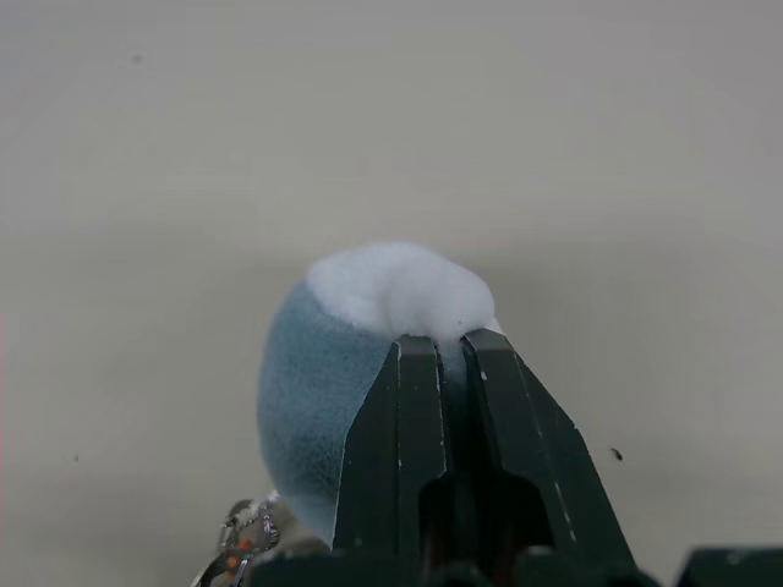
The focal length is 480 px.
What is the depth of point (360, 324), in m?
0.10
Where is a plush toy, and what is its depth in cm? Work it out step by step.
Position in the image: (365, 296)
Edge pixels: (269, 469), (440, 257)
Apparent size = sqrt((440 - 269)^2 + (469 - 257)^2) = 272 px
Actual size ≈ 5.9 cm
Depth = focal length * actual size / apparent size = 480 * 5.9 / 272 = 10.4 cm
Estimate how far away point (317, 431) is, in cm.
9.6
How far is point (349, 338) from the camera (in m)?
0.10
